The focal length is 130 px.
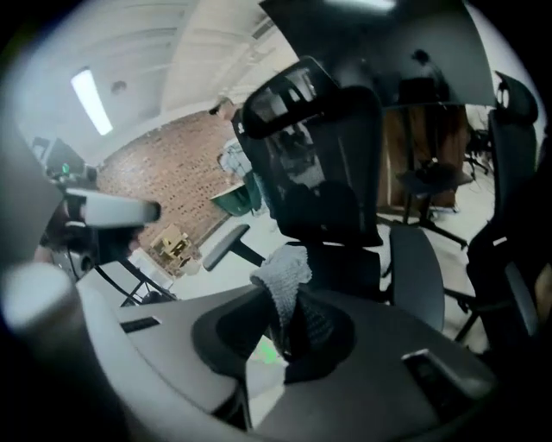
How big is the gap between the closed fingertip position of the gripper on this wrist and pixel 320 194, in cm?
43.0

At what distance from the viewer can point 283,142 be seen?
1.450 ft

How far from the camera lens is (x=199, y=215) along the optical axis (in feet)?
8.446

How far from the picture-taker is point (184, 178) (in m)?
2.372

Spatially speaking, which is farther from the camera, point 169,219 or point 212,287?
point 169,219

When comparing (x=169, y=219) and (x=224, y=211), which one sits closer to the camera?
(x=169, y=219)

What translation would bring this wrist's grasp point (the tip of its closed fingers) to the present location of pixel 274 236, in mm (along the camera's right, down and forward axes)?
(-14, 180, 1610)

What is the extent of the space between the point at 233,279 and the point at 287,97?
171.3 cm

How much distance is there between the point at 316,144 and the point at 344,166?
116 millimetres

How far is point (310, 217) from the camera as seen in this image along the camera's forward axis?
560mm

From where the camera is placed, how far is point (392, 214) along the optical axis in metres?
1.007

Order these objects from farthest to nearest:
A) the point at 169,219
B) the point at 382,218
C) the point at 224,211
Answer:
the point at 224,211 > the point at 169,219 > the point at 382,218

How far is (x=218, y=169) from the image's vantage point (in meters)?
2.858

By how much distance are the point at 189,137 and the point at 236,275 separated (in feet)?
10.215

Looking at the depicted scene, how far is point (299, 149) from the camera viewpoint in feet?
1.389

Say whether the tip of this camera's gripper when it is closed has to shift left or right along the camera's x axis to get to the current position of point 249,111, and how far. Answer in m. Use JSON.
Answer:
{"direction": "left", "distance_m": 0.092}

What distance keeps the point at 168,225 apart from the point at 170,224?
4.73 inches

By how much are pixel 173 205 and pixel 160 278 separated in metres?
1.455

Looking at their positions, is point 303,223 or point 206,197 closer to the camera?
point 303,223

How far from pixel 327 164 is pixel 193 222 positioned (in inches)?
111.97

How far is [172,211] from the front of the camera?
87.51 inches

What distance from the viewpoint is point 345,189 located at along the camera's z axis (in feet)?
1.337

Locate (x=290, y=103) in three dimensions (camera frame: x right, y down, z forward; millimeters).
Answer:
(44, -370, 332)

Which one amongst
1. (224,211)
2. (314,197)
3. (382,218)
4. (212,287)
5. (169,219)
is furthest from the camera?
(224,211)

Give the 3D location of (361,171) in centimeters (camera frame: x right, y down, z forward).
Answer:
(26.3, -14.8, 34.7)

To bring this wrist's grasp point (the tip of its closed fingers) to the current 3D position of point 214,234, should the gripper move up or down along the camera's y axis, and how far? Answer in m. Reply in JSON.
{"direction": "down", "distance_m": 0.268}

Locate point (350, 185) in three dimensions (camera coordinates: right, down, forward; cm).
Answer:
(24.5, -11.3, 39.0)
